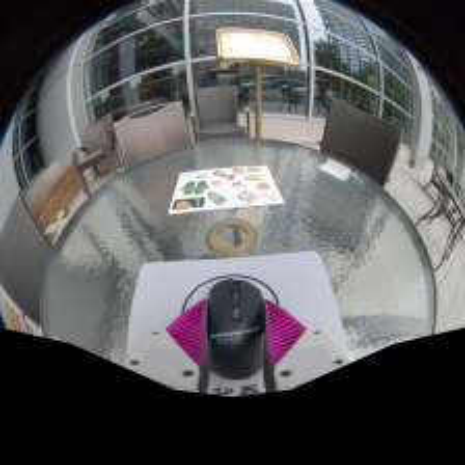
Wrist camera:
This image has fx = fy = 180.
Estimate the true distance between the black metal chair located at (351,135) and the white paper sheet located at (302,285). 1054mm
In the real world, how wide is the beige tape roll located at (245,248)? 76mm
